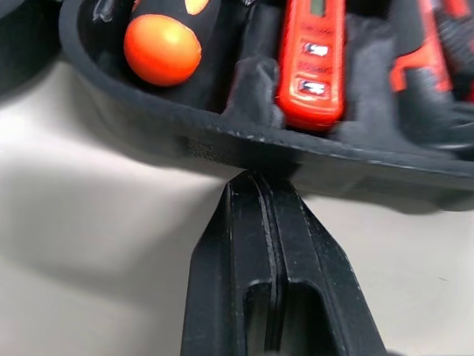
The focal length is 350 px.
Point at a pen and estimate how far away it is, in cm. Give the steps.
Location: (314, 41)
Endpoints: (282, 43), (345, 43)
Size in pixels = 345 - 282 = 63 px
Physical size ≈ 1.9 cm
Distance = focal length × physical size / size in pixels = 350 × 1.9 / 63 = 10.6 cm
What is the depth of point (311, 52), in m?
0.10
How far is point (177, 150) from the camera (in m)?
0.09
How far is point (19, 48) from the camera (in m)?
0.09
